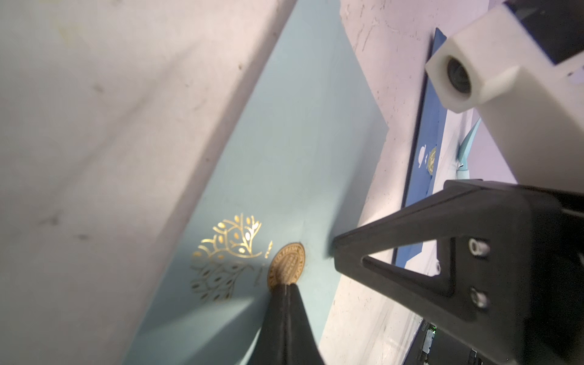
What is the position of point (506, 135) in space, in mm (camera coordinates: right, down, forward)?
(111, -21, 103)

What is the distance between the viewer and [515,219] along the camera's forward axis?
0.261ft

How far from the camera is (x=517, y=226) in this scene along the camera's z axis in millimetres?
79

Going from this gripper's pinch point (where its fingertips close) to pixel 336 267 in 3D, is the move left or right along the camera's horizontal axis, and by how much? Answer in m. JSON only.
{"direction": "right", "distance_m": 0.029}

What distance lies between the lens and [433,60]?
10.7 cm

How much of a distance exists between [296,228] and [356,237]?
3.8 centimetres

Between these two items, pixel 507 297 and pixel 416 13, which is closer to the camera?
pixel 507 297

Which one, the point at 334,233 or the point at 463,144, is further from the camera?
the point at 463,144

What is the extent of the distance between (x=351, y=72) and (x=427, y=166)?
0.170 metres

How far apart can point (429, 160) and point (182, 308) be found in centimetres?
25.5

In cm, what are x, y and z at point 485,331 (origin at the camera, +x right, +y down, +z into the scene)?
(8.6, 6.1, 8.8)

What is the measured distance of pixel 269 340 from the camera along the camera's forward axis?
6.4 centimetres

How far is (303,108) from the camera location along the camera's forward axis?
87 millimetres

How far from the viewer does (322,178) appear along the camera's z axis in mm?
107

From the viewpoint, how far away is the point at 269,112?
7.7cm

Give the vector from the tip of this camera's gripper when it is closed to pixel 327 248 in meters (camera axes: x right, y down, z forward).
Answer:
(0.024, -0.012, 0.028)

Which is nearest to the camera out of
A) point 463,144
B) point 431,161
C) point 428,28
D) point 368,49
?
point 368,49

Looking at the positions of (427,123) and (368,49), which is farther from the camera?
(427,123)

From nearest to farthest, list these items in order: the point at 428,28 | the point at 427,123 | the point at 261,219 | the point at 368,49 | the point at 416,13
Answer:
1. the point at 261,219
2. the point at 368,49
3. the point at 416,13
4. the point at 428,28
5. the point at 427,123

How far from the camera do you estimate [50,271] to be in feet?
0.154

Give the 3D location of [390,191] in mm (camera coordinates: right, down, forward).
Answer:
(90, 9, 179)

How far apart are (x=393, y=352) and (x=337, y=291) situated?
21.3 centimetres

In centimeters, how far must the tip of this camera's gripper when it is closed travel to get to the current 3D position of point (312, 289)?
2.9

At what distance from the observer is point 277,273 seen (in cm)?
9.6

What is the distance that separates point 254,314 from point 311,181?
62 millimetres

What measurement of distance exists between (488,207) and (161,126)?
0.125m

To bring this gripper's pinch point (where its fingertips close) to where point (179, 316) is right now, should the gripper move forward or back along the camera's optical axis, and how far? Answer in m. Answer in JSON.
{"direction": "back", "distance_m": 0.027}
